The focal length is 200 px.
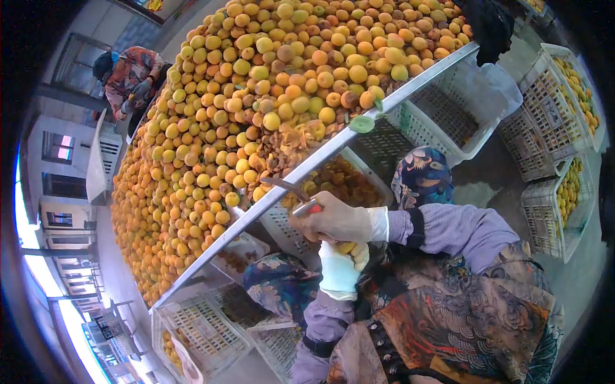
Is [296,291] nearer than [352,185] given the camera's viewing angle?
Yes

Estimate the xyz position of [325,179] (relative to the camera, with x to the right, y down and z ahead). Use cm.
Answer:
(3.4, -6.6, 73.8)

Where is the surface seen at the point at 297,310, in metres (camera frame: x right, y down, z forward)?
(-0.043, 0.262, 0.399)

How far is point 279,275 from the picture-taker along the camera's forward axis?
0.423 metres

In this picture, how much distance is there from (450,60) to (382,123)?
18.88 inches

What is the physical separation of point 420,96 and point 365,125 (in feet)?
2.002

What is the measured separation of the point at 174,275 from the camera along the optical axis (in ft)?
1.790

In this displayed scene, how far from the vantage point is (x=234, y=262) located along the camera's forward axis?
95.5 cm

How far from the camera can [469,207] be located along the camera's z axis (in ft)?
0.783

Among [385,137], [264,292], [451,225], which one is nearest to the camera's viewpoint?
[451,225]

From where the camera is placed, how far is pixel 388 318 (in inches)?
10.20

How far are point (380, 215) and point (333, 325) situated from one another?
20.3 centimetres

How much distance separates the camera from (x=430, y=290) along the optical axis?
0.795ft

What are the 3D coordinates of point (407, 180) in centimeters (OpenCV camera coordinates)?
(17.3, -3.1, 34.0)

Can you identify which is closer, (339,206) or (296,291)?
(339,206)

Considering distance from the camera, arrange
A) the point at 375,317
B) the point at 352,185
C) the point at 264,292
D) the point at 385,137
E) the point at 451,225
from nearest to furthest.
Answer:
the point at 451,225, the point at 375,317, the point at 264,292, the point at 352,185, the point at 385,137

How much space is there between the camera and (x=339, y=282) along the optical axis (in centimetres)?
30.4

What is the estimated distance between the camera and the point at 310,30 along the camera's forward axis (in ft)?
1.240

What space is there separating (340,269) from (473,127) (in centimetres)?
85.9

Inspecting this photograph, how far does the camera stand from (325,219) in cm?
25.7

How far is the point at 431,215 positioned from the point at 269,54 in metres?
0.500

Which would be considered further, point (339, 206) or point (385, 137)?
point (385, 137)

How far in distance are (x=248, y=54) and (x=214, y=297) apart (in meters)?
0.999
